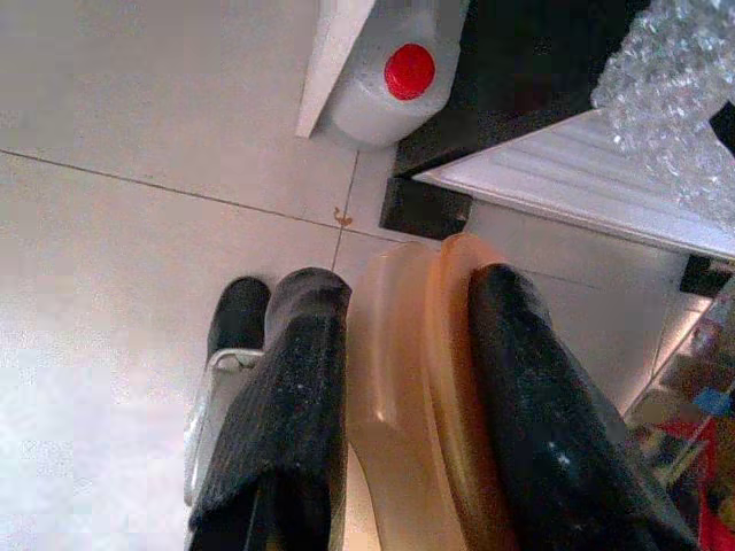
Operator: Okay, the spot at pixel (144, 385) versus the spot at pixel (454, 442): which one's closer to the camera?
Robot: The spot at pixel (454, 442)
Operator: Okay, the red-capped white jug near (386, 75) versus the tiled floor near (138, 287): which one's closer to the camera?
Robot: The red-capped white jug
Operator: Okay, the spot at pixel (523, 317) versus the spot at pixel (283, 241): which one's closer to the camera?
Robot: The spot at pixel (523, 317)
Operator: Okay, the spot at pixel (6, 405) versus the spot at pixel (490, 358): which one's closer to the camera?
Robot: The spot at pixel (490, 358)
Operator: Please report the distance between the lens and the spot at pixel (67, 359).
Robot: 587 mm
